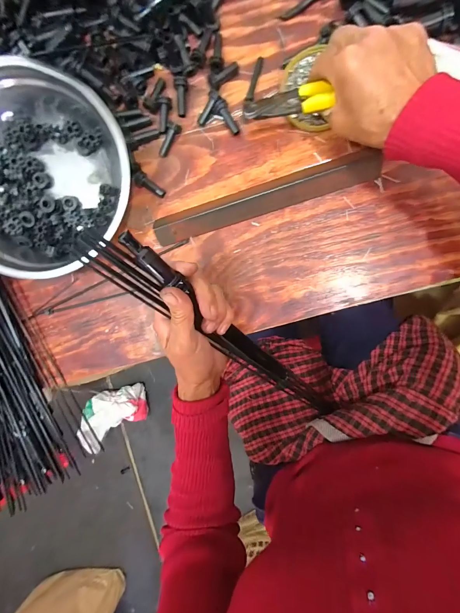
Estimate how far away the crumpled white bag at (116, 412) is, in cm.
113.4
